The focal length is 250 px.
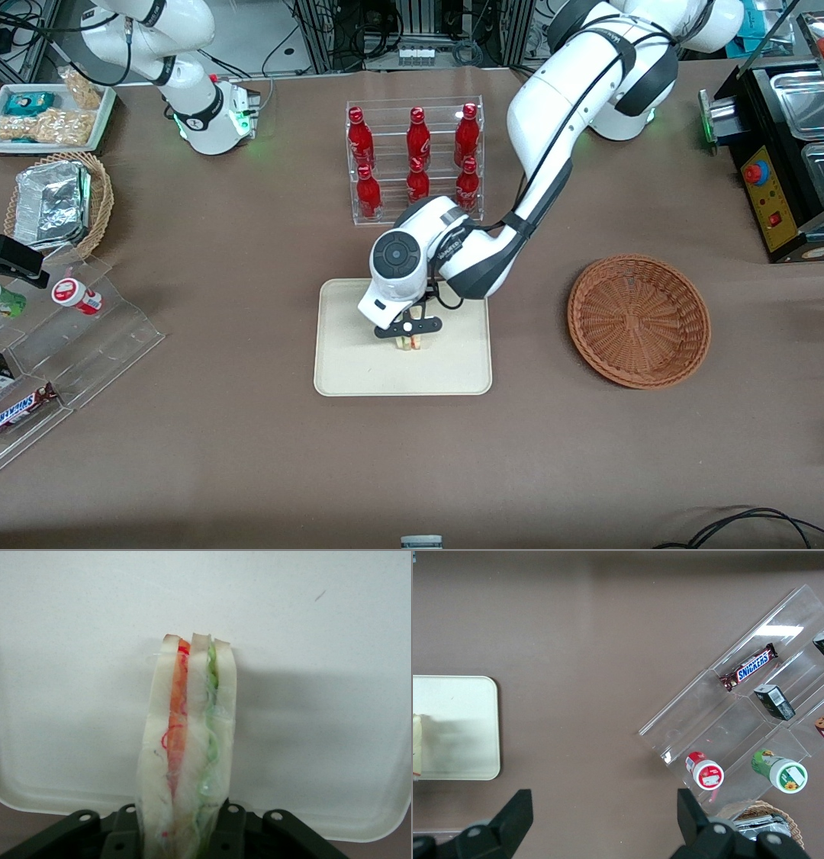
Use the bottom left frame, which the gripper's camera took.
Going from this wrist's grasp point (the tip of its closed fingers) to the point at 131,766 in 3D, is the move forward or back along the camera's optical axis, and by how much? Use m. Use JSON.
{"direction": "forward", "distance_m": 0.059}

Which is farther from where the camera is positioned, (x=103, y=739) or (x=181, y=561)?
(x=103, y=739)

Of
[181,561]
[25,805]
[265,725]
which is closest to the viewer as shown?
[181,561]

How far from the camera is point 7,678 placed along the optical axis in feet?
0.655

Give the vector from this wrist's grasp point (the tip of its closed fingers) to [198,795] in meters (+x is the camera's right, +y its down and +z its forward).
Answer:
(0.008, -0.012, -0.049)

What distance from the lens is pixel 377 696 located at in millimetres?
201

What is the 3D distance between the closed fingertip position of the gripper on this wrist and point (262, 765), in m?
0.083

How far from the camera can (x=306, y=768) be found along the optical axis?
220mm

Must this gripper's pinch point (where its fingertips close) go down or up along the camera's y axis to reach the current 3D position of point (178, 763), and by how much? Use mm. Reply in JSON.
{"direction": "up", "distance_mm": 27}

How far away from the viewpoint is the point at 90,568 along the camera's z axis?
0.177 metres

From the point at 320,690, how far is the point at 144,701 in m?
0.143

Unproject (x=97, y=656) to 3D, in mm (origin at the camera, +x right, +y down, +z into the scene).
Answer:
(-86, -41, 195)

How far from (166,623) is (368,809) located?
0.246m

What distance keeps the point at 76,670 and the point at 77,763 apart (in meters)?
0.083

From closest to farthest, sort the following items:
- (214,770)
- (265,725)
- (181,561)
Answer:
(214,770) < (181,561) < (265,725)

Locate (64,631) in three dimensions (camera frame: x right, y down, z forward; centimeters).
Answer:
(-10.9, -5.8, 18.9)

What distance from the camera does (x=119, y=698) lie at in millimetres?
204

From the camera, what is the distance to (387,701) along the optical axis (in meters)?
0.202

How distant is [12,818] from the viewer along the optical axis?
0.241 metres

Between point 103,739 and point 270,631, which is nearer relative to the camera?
point 270,631

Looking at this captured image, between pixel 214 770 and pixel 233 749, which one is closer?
pixel 214 770

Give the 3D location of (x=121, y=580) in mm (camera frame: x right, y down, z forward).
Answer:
(-62, -93, 179)

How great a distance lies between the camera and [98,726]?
211 millimetres

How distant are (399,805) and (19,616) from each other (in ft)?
1.169

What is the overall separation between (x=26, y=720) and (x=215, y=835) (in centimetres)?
20.0

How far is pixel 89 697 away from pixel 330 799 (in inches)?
9.14

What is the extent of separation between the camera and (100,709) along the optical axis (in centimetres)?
20.7
